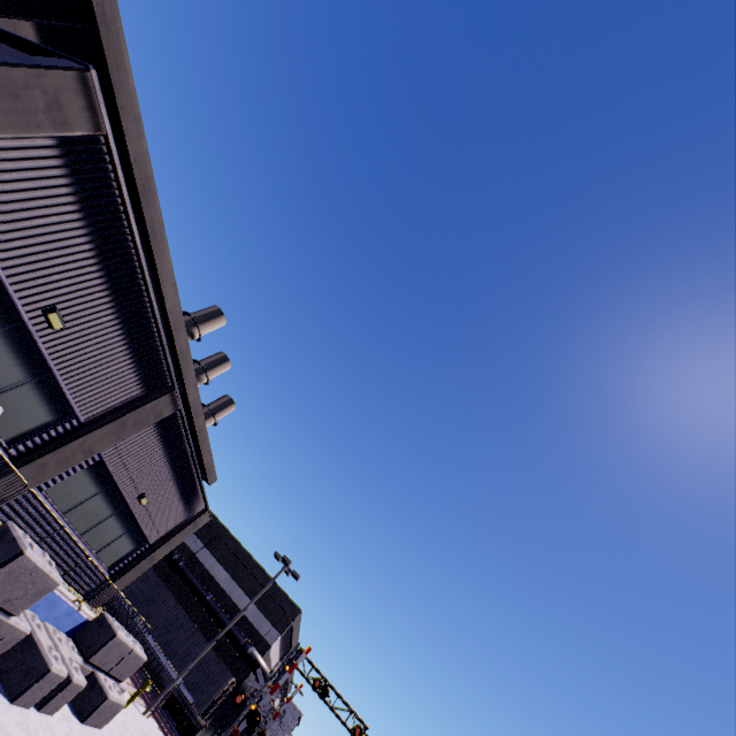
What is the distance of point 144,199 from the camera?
1508 centimetres

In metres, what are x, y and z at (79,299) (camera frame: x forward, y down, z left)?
(8.41, -1.56, 6.58)

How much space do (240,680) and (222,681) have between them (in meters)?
4.66

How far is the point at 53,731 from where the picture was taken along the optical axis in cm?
907

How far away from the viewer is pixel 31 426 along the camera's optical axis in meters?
9.16

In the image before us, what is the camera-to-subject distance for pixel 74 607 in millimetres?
11078

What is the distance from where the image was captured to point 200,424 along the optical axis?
2495 centimetres

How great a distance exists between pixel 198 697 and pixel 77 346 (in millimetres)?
28027

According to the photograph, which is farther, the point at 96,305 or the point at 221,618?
the point at 221,618

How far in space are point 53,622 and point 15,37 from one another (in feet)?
48.4

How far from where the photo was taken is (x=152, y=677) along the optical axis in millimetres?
28578

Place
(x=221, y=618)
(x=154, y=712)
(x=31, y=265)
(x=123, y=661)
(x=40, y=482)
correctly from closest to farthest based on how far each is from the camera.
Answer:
(x=31, y=265), (x=40, y=482), (x=123, y=661), (x=154, y=712), (x=221, y=618)

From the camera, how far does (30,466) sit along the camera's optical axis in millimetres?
9312

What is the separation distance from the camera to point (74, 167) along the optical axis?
7121 millimetres

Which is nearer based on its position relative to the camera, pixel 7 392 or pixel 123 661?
pixel 7 392

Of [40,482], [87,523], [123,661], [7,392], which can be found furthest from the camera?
[123,661]

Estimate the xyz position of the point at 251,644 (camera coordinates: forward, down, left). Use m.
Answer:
(29.94, 22.50, 9.50)

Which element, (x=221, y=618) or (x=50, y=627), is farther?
(x=221, y=618)

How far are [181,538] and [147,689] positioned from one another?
15.1 metres

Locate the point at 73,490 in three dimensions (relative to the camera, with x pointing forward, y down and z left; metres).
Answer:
(11.09, 3.69, 8.89)

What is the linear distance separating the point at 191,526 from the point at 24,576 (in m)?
9.14

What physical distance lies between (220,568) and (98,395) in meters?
31.6

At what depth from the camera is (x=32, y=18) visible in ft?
35.7
